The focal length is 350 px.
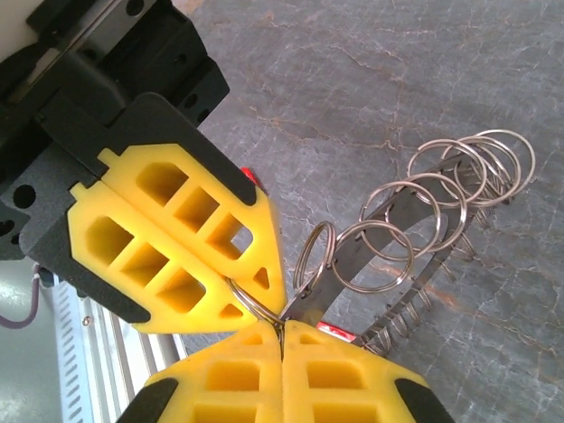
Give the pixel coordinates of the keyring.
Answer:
(418, 219)

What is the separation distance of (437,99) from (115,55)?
0.249 metres

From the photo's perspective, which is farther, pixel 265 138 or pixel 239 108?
pixel 239 108

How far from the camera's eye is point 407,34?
321mm

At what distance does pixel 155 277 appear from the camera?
98 mm

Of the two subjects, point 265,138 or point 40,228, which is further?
point 265,138

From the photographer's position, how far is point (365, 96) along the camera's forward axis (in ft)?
1.038

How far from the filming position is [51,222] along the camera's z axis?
87mm

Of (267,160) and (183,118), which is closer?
(183,118)

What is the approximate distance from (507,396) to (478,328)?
3.6 cm

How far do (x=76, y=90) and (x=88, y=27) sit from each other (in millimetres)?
21

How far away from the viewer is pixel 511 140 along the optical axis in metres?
0.238

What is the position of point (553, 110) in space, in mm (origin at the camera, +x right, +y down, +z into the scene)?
(182, -68, 232)

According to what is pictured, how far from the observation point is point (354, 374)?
0.232ft

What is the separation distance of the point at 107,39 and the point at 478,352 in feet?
0.758

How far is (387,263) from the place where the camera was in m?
0.247

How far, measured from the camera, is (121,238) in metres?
0.098

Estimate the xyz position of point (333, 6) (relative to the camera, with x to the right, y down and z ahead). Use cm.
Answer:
(5.7, -23.0, 39.0)
